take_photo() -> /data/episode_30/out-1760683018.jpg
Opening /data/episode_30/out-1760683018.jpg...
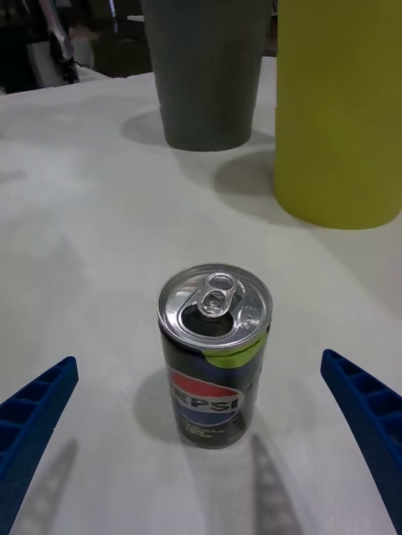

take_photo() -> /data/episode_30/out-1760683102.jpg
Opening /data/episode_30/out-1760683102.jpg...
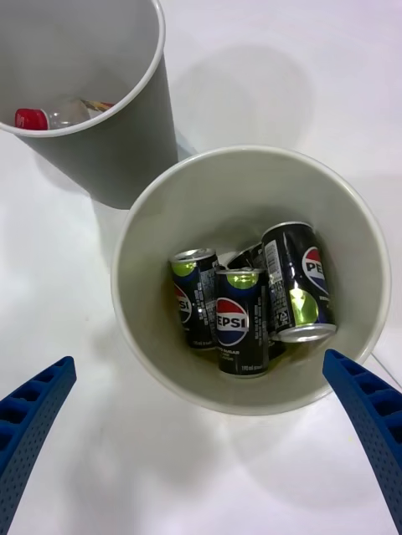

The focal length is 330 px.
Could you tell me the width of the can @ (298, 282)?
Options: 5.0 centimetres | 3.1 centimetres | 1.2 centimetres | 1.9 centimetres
5.0 centimetres
